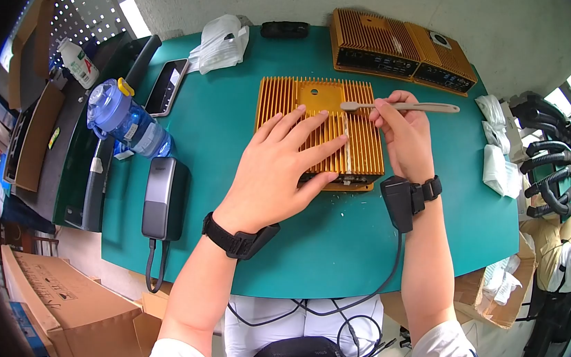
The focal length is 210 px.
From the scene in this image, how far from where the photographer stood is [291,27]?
16.05 inches

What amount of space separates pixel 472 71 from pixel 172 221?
70.6cm

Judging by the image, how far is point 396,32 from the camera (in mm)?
343

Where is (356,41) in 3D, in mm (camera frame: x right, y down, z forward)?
(135, -272, 337)

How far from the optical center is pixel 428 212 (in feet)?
0.741

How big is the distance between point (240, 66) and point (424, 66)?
1.314 feet

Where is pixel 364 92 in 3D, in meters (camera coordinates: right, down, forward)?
(0.122, -0.135, 0.296)

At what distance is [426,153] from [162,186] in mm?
374

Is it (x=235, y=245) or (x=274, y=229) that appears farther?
(x=274, y=229)

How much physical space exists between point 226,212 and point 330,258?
0.170m

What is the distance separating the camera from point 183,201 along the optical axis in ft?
1.081

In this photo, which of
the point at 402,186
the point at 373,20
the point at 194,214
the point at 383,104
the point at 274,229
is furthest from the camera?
the point at 373,20

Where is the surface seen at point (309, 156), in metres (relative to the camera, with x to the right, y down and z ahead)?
(0.027, -0.025, 0.243)

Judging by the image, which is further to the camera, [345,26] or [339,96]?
[345,26]

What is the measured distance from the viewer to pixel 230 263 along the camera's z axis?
0.783 feet

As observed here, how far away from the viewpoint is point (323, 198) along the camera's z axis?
325mm

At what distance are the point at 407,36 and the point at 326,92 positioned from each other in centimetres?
28.6

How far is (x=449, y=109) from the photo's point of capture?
0.700 ft

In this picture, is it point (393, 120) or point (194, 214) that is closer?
point (393, 120)

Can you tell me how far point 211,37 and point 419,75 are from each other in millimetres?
478

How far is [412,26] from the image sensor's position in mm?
353

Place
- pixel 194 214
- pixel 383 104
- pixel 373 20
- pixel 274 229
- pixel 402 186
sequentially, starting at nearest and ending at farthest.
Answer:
1. pixel 402 186
2. pixel 383 104
3. pixel 274 229
4. pixel 194 214
5. pixel 373 20

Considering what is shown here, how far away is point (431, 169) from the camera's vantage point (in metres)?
0.226
